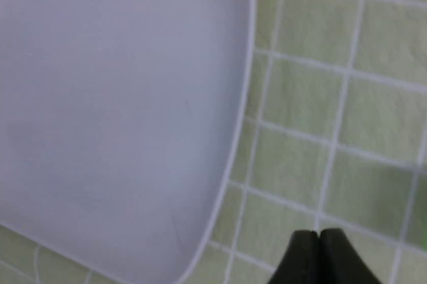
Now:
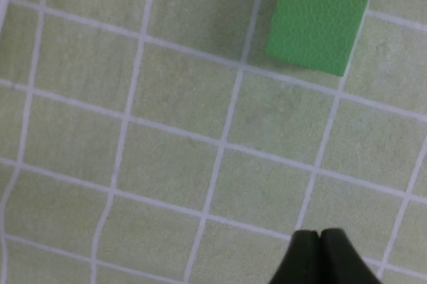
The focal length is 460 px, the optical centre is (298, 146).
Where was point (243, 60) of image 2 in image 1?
[401, 239]
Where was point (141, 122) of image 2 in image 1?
out of view
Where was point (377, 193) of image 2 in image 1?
out of view
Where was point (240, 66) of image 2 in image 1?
[398, 243]
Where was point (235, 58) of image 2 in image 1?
[394, 236]
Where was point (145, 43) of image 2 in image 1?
[320, 219]
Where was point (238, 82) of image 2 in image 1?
[396, 257]
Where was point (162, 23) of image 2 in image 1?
[334, 204]
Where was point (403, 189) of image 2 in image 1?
out of view
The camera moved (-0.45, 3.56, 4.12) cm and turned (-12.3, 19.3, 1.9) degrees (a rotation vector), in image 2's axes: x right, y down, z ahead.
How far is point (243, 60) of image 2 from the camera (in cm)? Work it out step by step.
In image 1: (401, 239)
Lens distortion: small
Without the rotation = (401, 239) rotated by (12.3, -19.3, -1.9) degrees = (244, 137)
Parallax in y = 137 − 60 = 77 px
Pixels from centre = 137 − 146 = -9 px
Depth = (focal length × move down − pixels from centre × move ahead) / parallax = (460 × 3.56 − (-9) × 4.12) / 77 = (1637.6 − (-37.08)) / 77 = 1674.68 / 77 = 21.7 cm
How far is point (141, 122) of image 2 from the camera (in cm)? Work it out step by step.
In image 1: out of view, so can't triangulate
Depth by eye ≈ 23.1 cm
